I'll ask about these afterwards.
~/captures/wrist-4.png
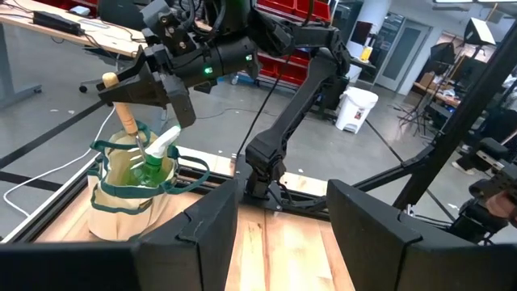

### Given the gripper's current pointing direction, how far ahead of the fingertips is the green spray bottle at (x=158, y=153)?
13.7 inches

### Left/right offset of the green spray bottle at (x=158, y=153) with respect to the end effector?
7.8 inches left

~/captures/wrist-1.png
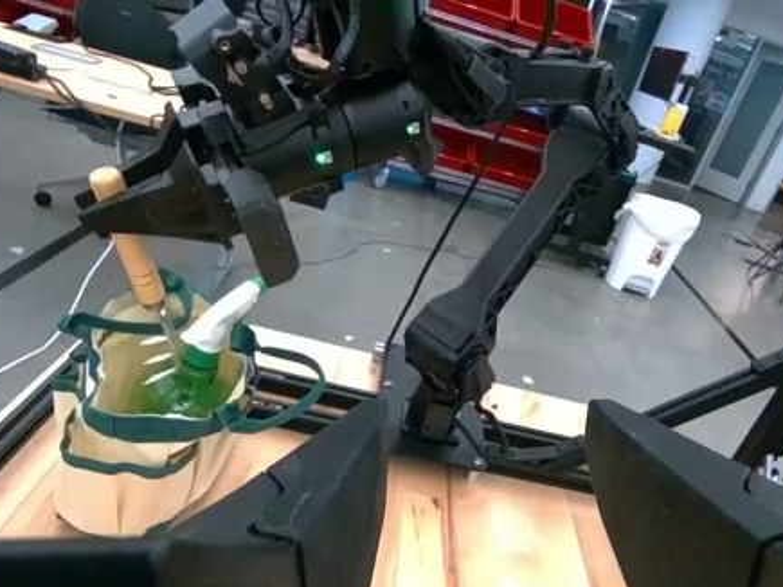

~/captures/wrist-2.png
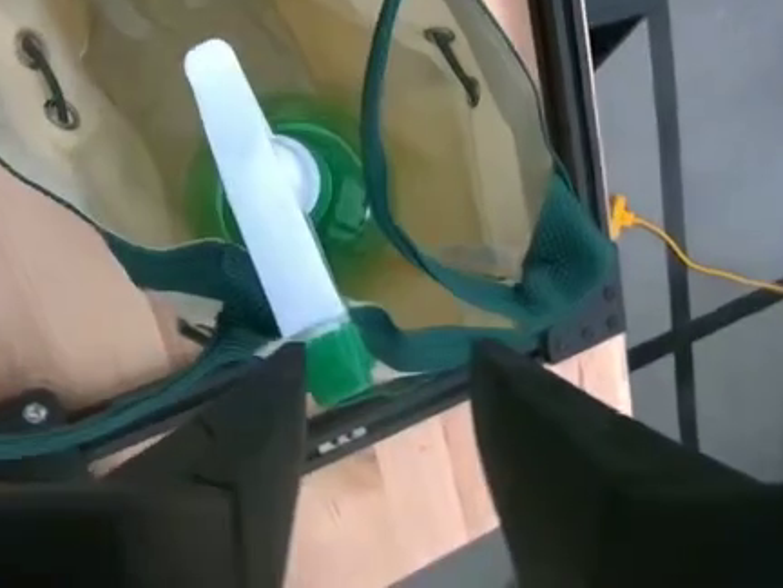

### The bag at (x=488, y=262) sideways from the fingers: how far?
1.5 inches right

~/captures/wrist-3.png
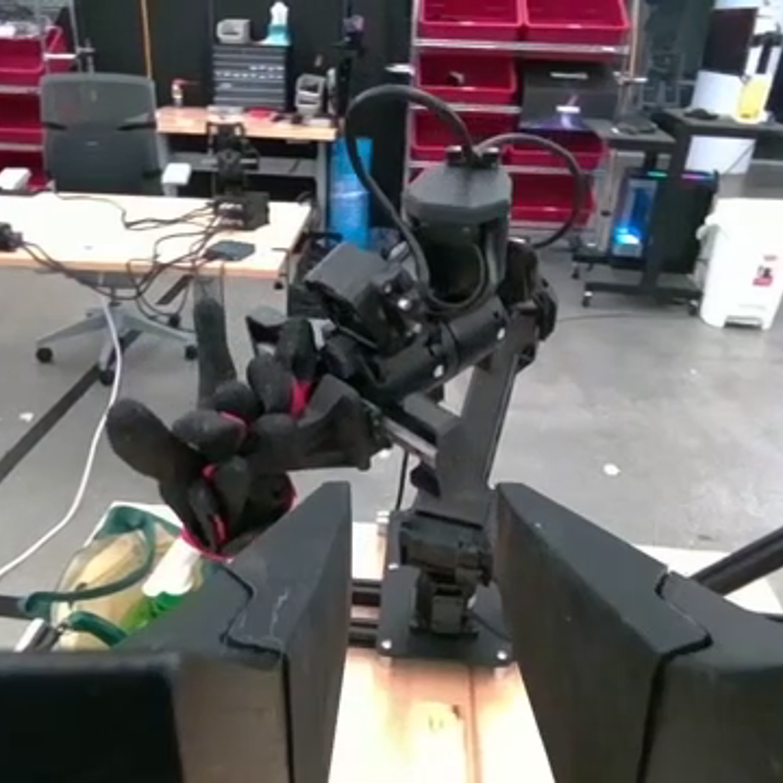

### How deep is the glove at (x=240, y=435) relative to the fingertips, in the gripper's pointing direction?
9.7 inches

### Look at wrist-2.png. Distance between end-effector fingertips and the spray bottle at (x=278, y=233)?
1.6 inches

